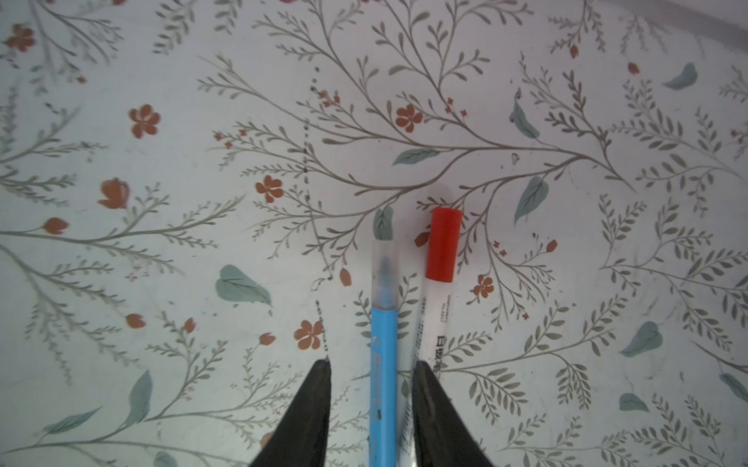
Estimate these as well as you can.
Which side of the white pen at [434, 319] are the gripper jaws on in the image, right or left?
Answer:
left
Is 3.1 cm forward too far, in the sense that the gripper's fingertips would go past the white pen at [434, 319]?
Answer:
no
